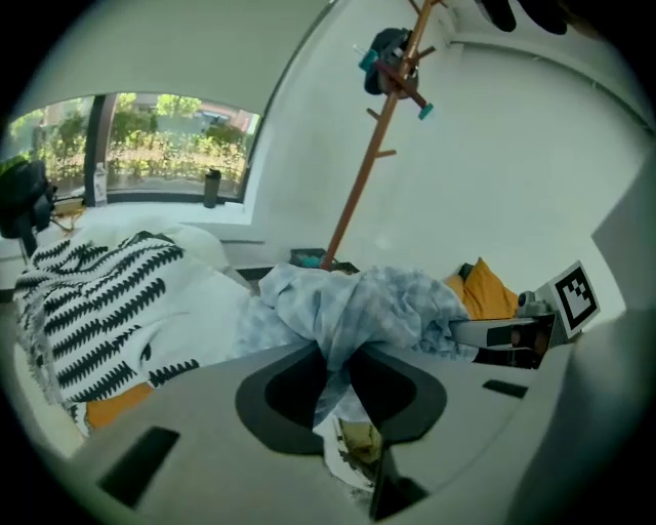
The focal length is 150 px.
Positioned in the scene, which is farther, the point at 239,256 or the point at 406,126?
the point at 406,126

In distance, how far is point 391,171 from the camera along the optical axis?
1079 mm

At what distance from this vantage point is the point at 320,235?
3.386ft

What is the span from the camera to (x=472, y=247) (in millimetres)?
814

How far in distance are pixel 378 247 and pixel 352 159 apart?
730 millimetres

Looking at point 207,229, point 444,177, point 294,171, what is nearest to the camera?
point 207,229

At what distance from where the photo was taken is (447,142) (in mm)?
809

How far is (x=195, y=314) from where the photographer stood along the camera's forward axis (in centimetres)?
30.7

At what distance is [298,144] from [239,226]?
1.570 ft

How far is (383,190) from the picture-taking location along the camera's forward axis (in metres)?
1.15

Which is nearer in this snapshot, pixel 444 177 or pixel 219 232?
pixel 219 232

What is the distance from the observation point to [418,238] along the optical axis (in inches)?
41.89

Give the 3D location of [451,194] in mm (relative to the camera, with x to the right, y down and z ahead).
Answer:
(816, -472, 865)

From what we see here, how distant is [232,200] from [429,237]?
4.340 ft

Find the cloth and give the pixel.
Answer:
(358,303)

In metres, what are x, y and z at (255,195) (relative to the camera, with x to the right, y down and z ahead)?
(-0.361, -0.315, 0.646)

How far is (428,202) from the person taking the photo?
0.98 meters

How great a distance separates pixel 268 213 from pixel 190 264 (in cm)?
46.8
